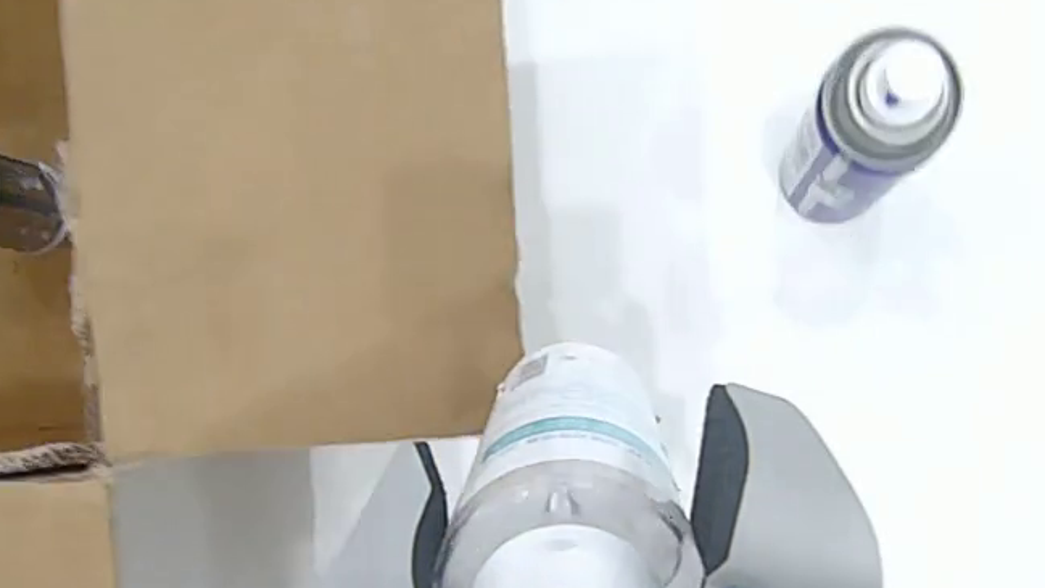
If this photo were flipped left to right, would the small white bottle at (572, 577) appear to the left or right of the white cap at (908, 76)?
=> right
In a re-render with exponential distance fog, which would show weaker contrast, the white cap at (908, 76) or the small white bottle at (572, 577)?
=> the white cap
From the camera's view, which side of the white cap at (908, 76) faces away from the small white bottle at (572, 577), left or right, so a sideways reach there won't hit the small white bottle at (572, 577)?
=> right
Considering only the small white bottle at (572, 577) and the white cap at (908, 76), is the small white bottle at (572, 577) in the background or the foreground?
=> the foreground
